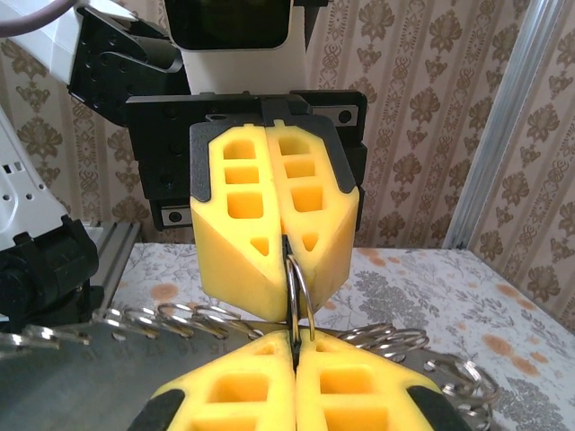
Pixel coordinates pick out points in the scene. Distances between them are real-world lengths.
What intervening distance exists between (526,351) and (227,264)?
57.7 centimetres

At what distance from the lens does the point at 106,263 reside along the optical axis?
563 millimetres

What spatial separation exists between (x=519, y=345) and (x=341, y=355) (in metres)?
0.58

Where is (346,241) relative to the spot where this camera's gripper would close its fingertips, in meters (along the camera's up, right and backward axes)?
(0.028, 0.015, -0.011)

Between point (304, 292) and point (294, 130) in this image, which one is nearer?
point (304, 292)

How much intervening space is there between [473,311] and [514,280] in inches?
8.31

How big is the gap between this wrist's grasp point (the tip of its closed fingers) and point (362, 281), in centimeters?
54.4

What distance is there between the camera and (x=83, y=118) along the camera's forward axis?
602 mm

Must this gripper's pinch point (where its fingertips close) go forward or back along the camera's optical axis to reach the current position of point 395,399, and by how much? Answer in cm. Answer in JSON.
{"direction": "back", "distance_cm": 3.4}

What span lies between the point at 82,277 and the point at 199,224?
1.097 feet

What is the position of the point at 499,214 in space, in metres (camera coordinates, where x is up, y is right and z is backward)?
(0.002, 0.458, -0.763)

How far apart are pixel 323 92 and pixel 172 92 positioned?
105 millimetres

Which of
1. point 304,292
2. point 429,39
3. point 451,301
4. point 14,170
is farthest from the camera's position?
point 429,39

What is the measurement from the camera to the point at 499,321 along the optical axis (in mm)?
563

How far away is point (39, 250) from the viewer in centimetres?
32.5

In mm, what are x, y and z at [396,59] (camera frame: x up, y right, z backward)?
(296, 203, -663)

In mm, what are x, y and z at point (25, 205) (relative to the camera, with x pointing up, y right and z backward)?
(9, -245, -321)

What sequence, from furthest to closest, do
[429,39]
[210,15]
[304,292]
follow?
1. [429,39]
2. [210,15]
3. [304,292]

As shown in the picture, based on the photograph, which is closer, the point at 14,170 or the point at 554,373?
the point at 14,170

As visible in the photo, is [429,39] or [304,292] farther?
[429,39]

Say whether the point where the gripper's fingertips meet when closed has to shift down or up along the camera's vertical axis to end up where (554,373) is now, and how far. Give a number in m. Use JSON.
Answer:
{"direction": "down", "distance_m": 0.180}

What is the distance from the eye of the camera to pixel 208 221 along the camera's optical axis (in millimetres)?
96

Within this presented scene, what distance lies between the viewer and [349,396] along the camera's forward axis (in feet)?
0.20

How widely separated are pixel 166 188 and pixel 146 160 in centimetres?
1.5

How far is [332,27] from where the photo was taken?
61.9 centimetres

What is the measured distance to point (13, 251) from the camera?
12.26 inches

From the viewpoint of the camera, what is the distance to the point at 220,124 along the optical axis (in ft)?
0.41
